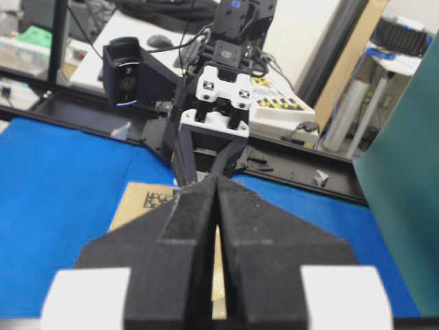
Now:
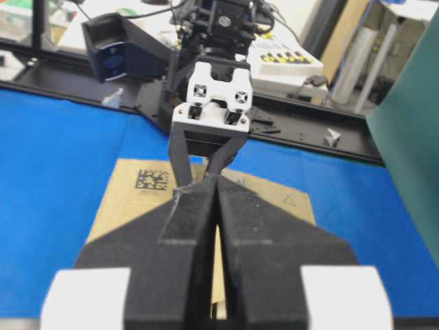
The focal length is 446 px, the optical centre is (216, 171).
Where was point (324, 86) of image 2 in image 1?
[315, 131]
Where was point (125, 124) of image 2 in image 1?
[130, 155]
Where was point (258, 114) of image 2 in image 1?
[253, 153]
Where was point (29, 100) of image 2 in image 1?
[43, 128]
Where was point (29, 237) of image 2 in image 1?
[41, 250]
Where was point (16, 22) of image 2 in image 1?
[25, 57]
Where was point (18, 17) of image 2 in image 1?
[27, 52]
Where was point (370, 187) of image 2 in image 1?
[354, 224]
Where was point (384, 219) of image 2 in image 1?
[366, 254]
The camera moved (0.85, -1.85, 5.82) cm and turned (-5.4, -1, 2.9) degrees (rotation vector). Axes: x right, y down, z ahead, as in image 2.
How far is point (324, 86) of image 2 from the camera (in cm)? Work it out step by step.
In image 1: (315, 131)
Lens distortion: small
Corrected for the turn = (315, 131) rotated by (5.4, 1, -2.9) degrees = (321, 83)
Disparity in x = 321 - 324 = -3 px, too small to triangulate
Depth ~ 117.9 cm
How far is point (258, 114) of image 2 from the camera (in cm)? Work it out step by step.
In image 1: (253, 153)
Lens distortion: small
Corrected for the turn = (253, 153) rotated by (5.4, 1, -2.9) degrees = (259, 108)
Disparity in y = 108 - 114 = -6 px, too small to triangulate
Depth ~ 86.3 cm
